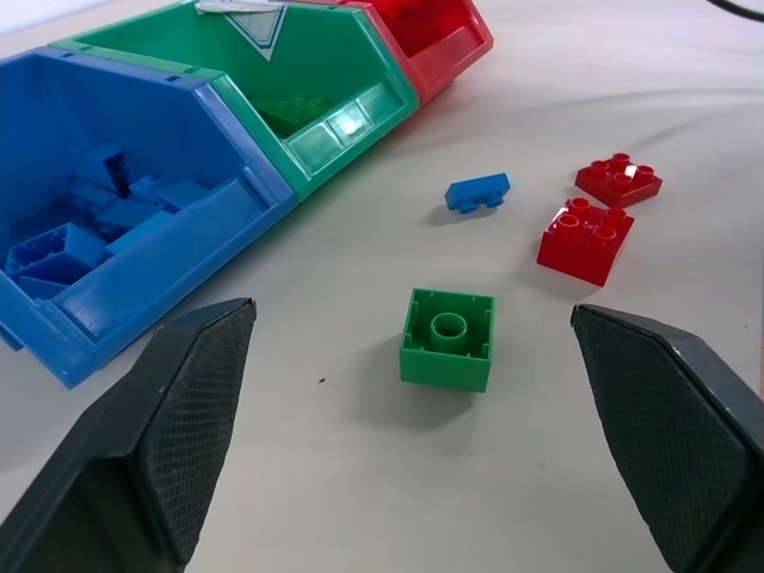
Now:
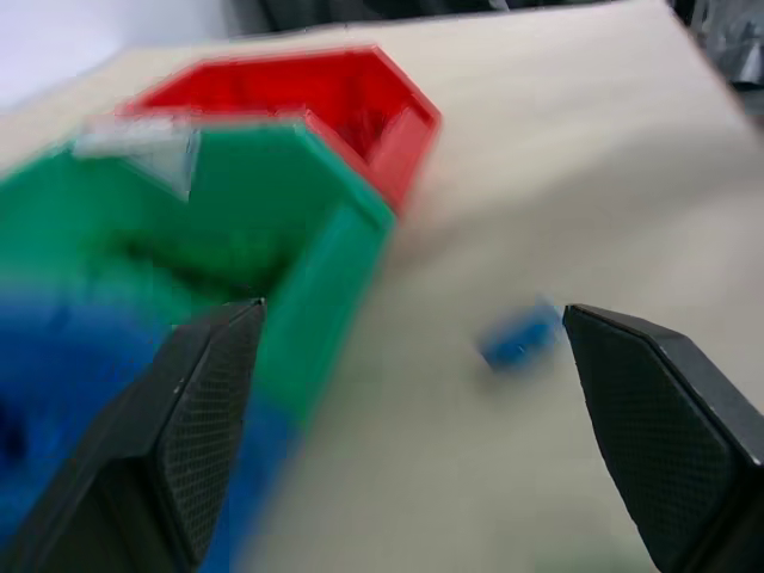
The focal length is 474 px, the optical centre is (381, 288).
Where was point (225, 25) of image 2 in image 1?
out of view
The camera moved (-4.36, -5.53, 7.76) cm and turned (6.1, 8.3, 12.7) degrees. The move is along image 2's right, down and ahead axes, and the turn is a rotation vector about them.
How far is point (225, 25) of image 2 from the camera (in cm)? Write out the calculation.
In image 1: out of view, so can't triangulate
Depth by eye ≈ 85.5 cm
